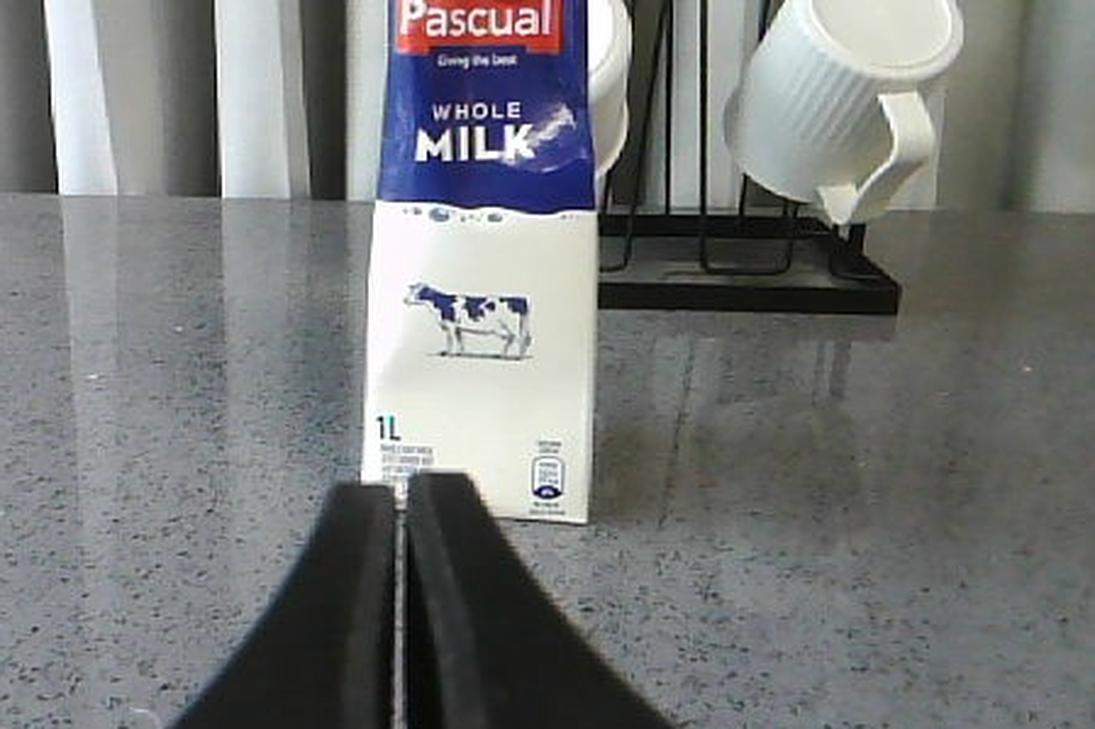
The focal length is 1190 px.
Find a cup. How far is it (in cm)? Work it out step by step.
Position in the image: (830, 130)
Endpoints: (764, 36), (931, 122)
Span in pixels = √((931 - 764)² + (122 - 36)²) = 188 px
Actual span ≈ 8.3 cm
Distance from the camera = focal length × actual span / span in pixels = 1190 × 8.3 / 188 = 52.5 cm
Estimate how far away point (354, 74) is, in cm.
75.3
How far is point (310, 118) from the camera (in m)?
0.78
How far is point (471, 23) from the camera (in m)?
0.34
